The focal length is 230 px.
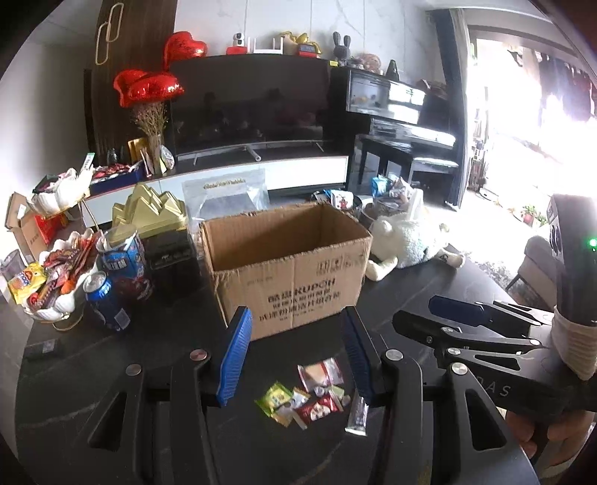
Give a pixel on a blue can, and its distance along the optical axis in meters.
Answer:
[106,302], 0.282 meters

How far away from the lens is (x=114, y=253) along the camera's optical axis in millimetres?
311

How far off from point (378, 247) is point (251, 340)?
0.35 meters

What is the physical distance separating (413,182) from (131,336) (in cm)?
270.3

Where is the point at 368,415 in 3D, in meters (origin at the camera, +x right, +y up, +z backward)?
(0.101, -0.224, -0.247)

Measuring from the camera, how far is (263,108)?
4.591 ft

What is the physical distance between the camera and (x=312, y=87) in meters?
1.40

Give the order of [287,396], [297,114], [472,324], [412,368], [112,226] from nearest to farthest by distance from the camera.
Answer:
[412,368] < [472,324] < [287,396] < [112,226] < [297,114]

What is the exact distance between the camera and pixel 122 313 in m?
0.32

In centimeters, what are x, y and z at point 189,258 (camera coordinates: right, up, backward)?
(-20.9, -1.0, -41.9)

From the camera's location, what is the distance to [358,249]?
1.055 ft

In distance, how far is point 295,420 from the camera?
0.24m

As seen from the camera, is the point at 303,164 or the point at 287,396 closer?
the point at 287,396

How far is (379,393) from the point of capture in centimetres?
6.1

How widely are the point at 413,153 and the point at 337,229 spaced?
1606 millimetres

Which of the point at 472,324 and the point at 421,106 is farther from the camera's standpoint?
the point at 421,106

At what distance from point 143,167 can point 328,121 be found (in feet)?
4.67

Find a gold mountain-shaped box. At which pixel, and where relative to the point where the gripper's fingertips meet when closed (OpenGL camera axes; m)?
(149, 208), offset (-0.326, 0.134, -0.298)

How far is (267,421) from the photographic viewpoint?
0.797ft
